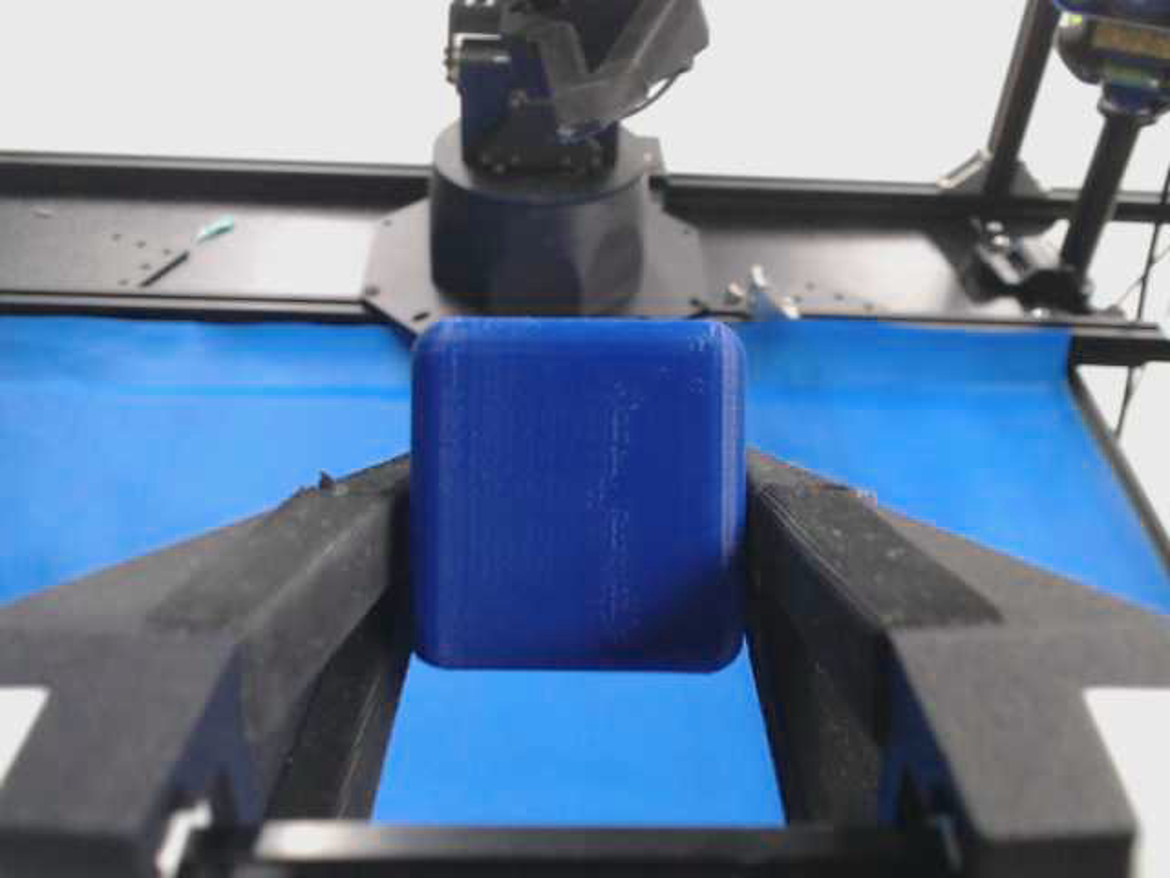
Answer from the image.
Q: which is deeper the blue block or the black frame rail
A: black frame rail
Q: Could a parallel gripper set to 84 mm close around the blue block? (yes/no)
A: yes
